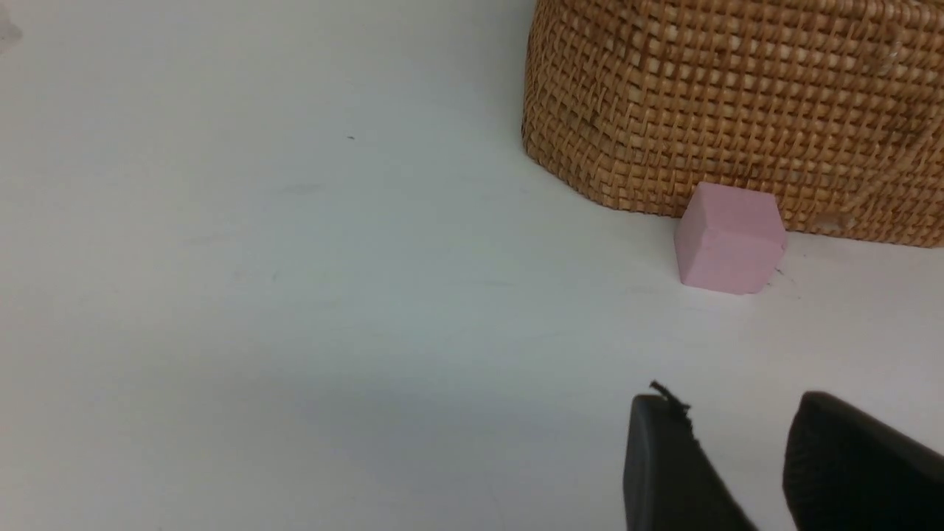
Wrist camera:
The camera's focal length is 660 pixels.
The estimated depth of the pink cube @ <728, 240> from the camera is 28.6 centimeters.
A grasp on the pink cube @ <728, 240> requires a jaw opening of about 5.1 centimeters.
